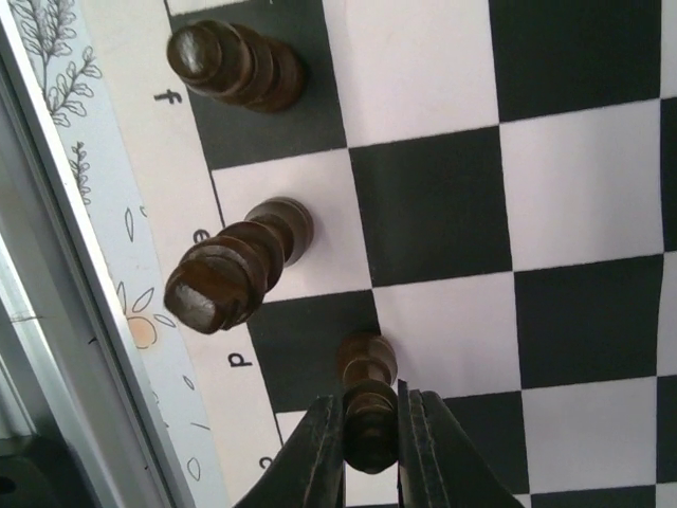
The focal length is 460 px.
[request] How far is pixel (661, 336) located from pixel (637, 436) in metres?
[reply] 0.033 m
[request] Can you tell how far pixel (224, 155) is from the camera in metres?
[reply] 0.119 m
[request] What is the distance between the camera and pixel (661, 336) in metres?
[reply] 0.116 m
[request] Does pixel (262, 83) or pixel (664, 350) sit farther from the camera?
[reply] Pixel (664, 350)
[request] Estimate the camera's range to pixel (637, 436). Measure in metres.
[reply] 0.125 m
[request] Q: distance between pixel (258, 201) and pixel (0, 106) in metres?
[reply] 0.082 m
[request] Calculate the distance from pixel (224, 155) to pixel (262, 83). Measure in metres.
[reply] 0.034 m
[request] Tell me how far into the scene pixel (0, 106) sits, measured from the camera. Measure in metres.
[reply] 0.136 m
